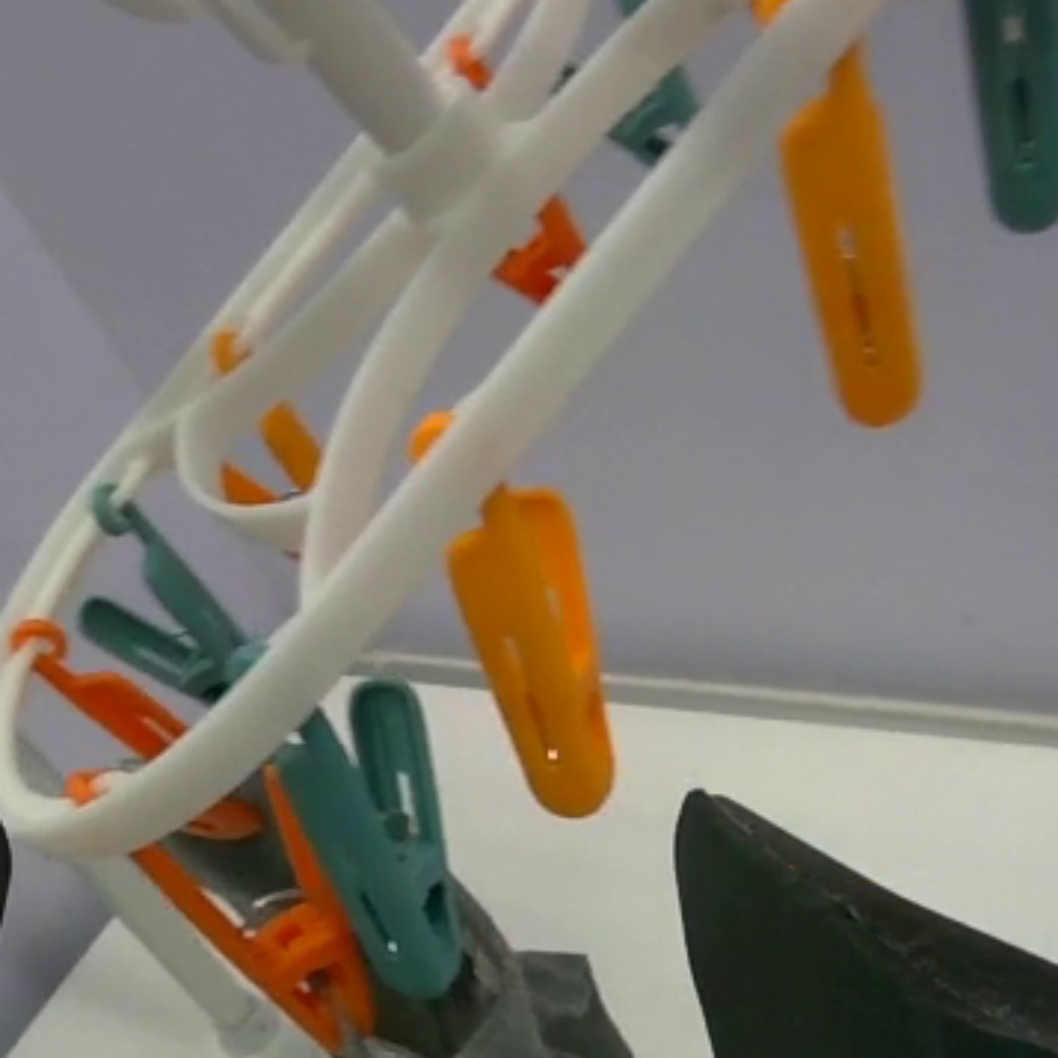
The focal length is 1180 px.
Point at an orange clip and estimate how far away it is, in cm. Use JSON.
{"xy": [837, 170], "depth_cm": 18.3}
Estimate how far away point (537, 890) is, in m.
0.654
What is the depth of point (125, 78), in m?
0.605
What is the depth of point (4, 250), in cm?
73.7
